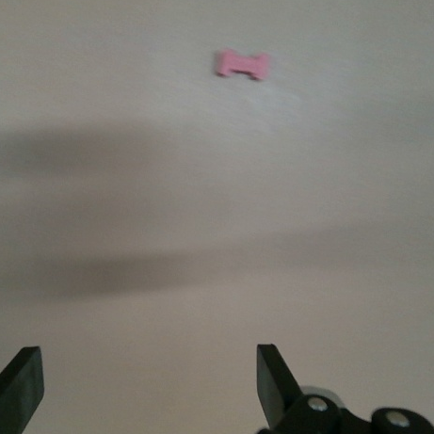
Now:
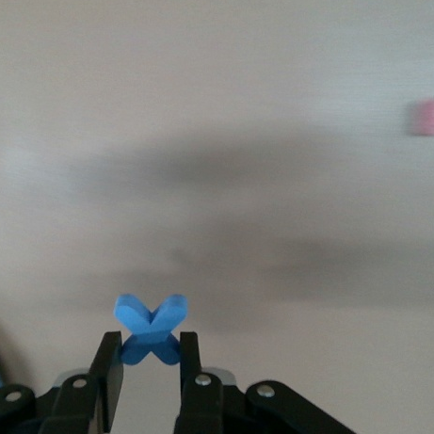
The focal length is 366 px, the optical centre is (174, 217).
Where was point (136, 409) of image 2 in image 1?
[30, 336]
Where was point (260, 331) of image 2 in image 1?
[150, 246]
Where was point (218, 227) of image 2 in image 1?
[118, 153]
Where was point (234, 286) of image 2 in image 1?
[130, 207]
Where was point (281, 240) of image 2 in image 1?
[170, 166]
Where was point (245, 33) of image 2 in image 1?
out of view
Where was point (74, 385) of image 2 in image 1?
on the gripper
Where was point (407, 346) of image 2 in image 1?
[257, 249]
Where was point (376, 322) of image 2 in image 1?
[237, 231]
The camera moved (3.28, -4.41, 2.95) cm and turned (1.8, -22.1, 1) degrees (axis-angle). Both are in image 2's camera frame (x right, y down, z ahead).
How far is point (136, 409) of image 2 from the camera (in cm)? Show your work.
Match in image 1: (30, 336)
Lens distortion: small
With the camera's turn undone = (30, 336) rotated by (-1.8, 22.1, -1) degrees = (179, 341)
Disparity in y = 341 - 409 = -68 px
Pixels from centre = 341 - 217 = 124 px
Depth = (focal length × move down - pixels from centre × move ahead) / disparity = (366 × (-4.41) - 124 × 2.95) / (-68) = (-1614.06 - 365.8) / (-68) = -1979.86 / (-68) = 29.1 cm
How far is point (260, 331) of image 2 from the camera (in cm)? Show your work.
Match in image 1: (150, 246)
Lens distortion: small
With the camera's turn undone = (150, 246) rotated by (-1.8, 22.1, -1) degrees = (296, 259)
Disparity in y = 259 - 331 = -72 px
Pixels from centre = 259 - 217 = 42 px
Depth = (focal length × move down - pixels from centre × move ahead) / disparity = (366 × (-4.41) - 42 × 2.95) / (-72) = (-1614.06 - 123.9) / (-72) = -1737.96 / (-72) = 24.1 cm
